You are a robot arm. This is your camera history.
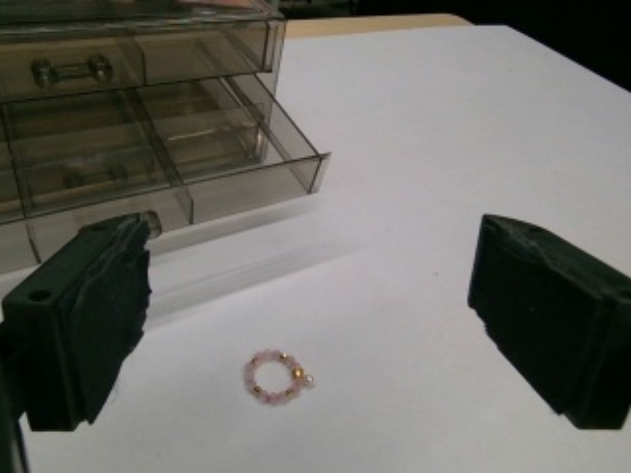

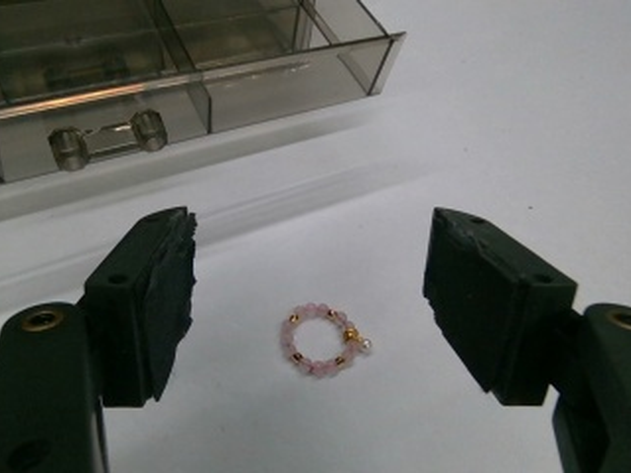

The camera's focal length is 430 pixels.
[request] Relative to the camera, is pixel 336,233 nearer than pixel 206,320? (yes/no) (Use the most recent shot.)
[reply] No
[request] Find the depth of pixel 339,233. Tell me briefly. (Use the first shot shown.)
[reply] Roughly 28.1 cm from the viewpoint.
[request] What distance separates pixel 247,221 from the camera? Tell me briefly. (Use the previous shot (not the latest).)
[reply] Somewhere near 27.1 cm.
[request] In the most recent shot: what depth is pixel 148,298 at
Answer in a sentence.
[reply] It's 7.3 cm away.
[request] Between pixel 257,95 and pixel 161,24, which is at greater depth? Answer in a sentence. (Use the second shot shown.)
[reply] That would be pixel 161,24.
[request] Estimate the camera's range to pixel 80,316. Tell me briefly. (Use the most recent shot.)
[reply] 6.7 cm from the camera.
